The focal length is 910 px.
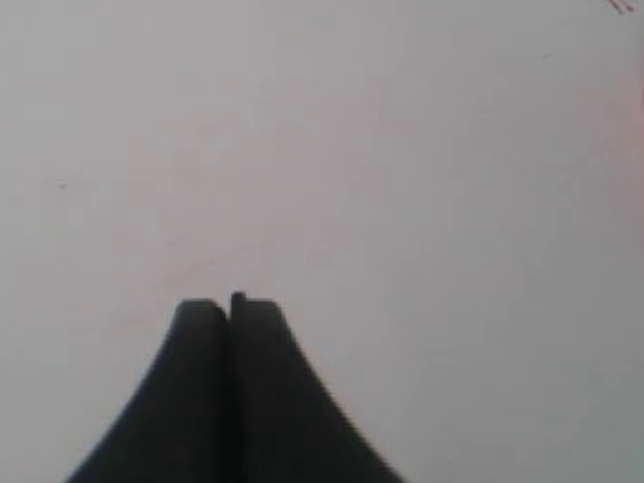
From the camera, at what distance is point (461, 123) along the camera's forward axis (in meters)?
0.380

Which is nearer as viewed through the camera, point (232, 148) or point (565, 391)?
point (565, 391)

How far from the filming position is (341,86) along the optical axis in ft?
1.294

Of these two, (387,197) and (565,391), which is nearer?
(565,391)

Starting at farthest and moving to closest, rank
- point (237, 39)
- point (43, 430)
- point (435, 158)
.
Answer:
1. point (237, 39)
2. point (435, 158)
3. point (43, 430)

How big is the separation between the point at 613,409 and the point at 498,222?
78mm

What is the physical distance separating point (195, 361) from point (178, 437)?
0.014 meters

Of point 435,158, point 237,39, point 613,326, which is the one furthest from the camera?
point 237,39

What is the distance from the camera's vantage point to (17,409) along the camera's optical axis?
0.281 m

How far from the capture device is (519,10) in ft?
1.424

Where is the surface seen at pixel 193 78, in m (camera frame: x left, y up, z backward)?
(0.057, 0.072, -0.396)

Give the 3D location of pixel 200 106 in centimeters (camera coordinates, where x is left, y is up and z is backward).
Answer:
(5.1, 5.7, -38.4)

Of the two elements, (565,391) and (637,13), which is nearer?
(565,391)

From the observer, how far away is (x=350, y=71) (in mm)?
402

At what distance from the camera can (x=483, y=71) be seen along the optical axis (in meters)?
0.403

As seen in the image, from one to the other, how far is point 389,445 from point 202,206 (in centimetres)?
11.7

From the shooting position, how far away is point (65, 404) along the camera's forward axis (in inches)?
11.15

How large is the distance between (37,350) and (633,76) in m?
0.270

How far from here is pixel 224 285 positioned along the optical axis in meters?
0.318

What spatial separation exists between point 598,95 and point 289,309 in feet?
0.577

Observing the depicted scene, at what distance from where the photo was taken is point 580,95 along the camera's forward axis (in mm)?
394

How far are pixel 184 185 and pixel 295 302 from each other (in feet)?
0.234

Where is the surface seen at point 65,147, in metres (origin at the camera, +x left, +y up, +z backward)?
(0.105, 0.038, -0.364)
